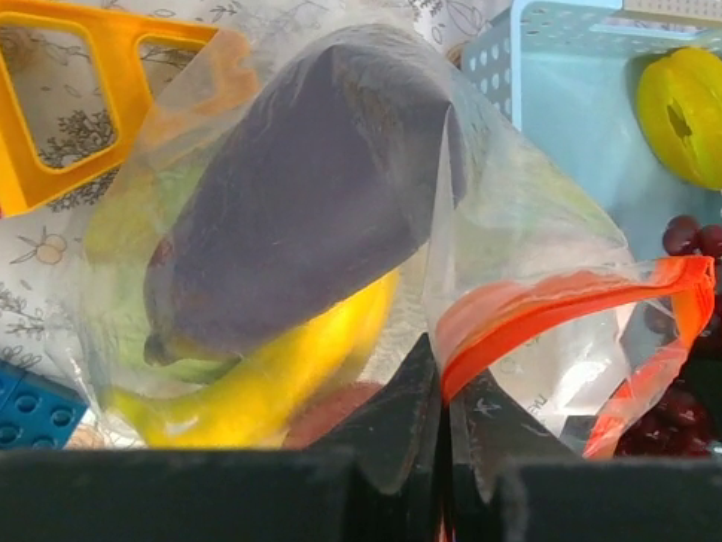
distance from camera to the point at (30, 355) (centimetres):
33.7
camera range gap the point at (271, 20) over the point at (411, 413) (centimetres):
25.1
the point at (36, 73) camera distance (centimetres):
32.4
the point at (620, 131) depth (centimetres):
40.6
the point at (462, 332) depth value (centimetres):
11.5
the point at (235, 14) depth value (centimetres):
34.3
